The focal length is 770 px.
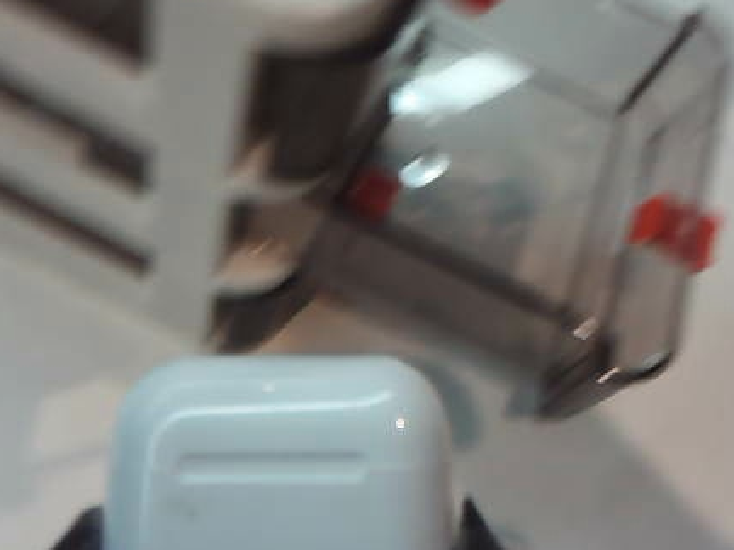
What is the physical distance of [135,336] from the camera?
0.256 metres

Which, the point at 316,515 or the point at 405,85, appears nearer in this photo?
the point at 316,515

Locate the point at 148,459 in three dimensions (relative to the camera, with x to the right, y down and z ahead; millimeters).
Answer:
(-28, 24, 100)

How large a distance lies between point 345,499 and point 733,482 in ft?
0.728

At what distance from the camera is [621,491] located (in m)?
0.266

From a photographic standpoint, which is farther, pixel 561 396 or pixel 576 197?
pixel 576 197

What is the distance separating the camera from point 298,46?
139 millimetres

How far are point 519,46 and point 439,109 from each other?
0.190ft

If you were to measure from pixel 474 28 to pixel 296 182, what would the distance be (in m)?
0.204

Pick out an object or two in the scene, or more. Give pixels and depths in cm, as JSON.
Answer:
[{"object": "earphone case", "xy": [281, 503], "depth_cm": 10.0}]

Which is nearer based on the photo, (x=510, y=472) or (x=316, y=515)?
(x=316, y=515)

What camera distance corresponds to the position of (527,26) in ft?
1.174

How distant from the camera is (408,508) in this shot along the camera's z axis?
0.331 ft

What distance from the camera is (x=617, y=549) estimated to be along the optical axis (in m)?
0.257

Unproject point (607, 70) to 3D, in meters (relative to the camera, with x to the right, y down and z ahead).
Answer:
(0.111, -0.095, 0.354)

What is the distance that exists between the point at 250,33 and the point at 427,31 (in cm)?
22.1

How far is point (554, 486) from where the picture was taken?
0.262 m

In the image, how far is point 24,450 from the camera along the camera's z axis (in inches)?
9.21
